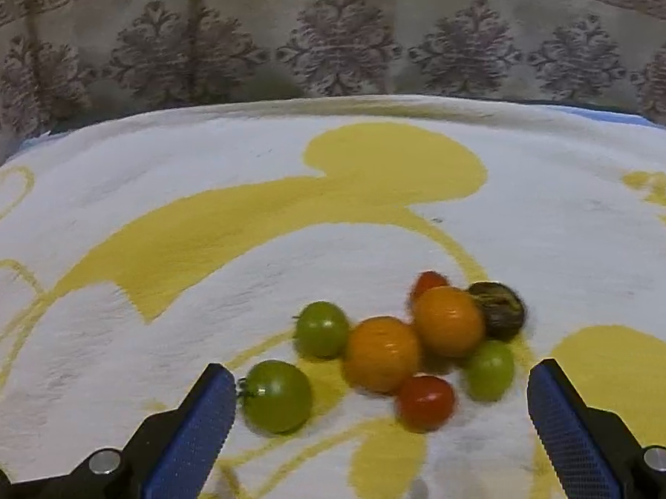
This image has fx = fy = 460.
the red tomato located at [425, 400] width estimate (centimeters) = 2.9
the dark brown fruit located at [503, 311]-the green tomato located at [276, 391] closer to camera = green tomato
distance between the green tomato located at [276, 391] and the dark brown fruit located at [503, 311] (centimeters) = 13.1
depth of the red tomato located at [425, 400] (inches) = 8.1
